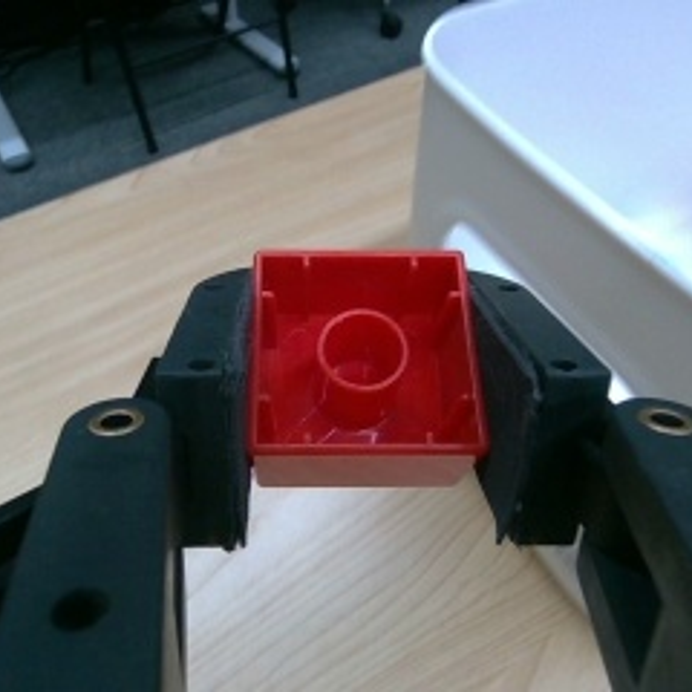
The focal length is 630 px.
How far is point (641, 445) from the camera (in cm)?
6.9
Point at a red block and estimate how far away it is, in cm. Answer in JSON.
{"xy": [364, 402], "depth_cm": 9.6}
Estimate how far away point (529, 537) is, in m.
0.088
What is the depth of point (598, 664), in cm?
21.0
